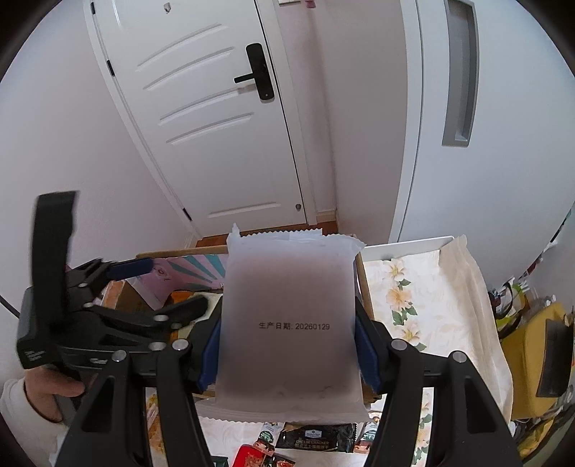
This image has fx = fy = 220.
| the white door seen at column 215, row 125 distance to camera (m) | 0.890 |
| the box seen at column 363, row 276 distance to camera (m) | 0.194 |
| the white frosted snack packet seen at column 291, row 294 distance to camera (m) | 0.093 |
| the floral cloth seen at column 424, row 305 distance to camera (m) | 0.253 |
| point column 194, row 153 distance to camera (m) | 0.999 |
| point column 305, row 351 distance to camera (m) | 0.080 |
